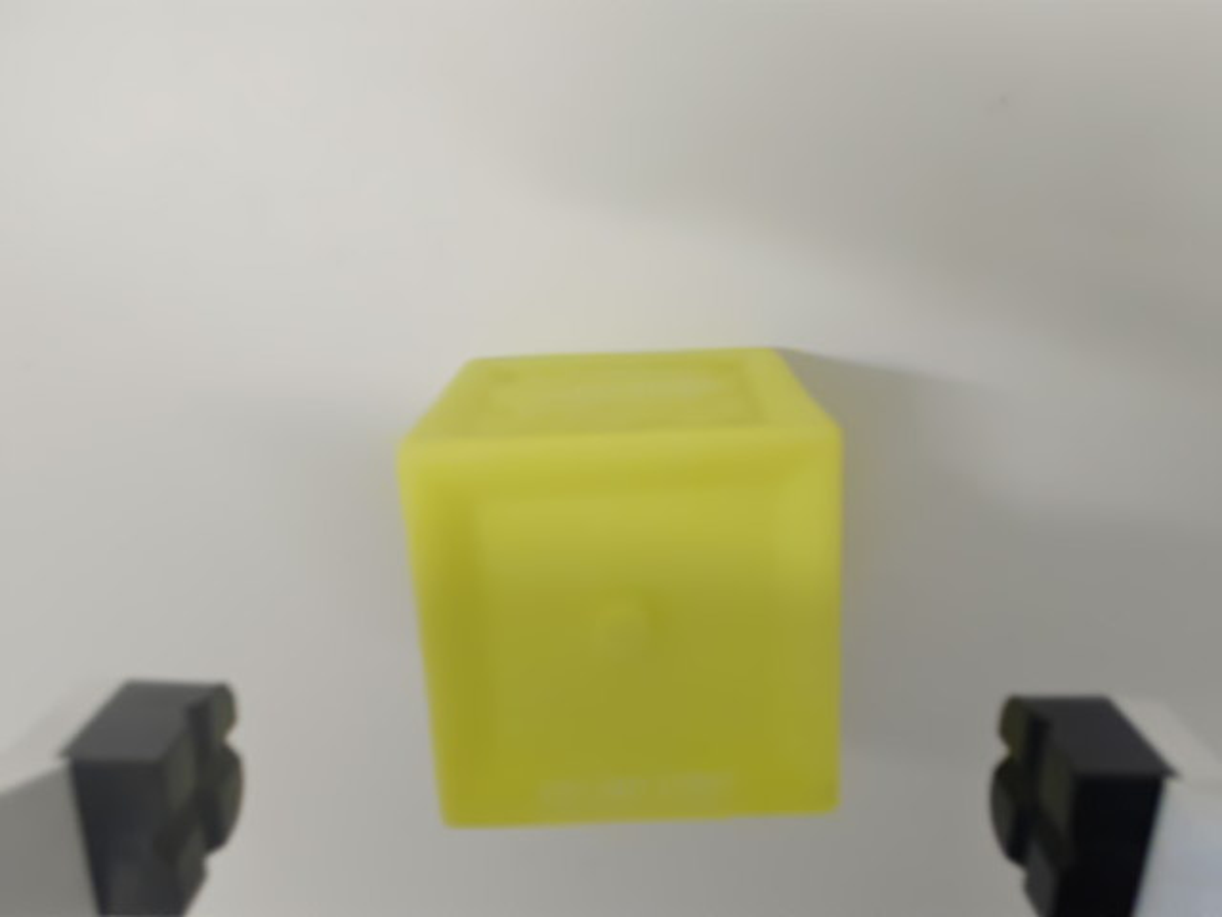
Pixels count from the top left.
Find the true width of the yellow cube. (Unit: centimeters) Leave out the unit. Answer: 5.4
